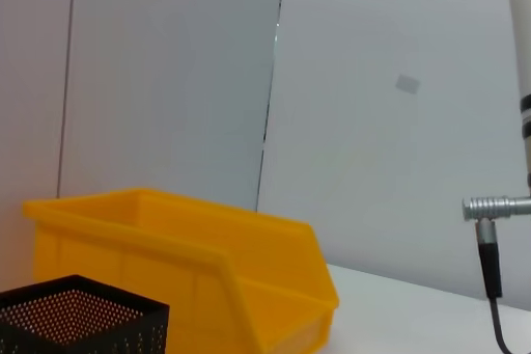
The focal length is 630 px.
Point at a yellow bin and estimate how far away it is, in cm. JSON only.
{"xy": [184, 280], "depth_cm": 43.9}
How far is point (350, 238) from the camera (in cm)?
91.2
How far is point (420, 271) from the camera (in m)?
0.881
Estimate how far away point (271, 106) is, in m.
0.933
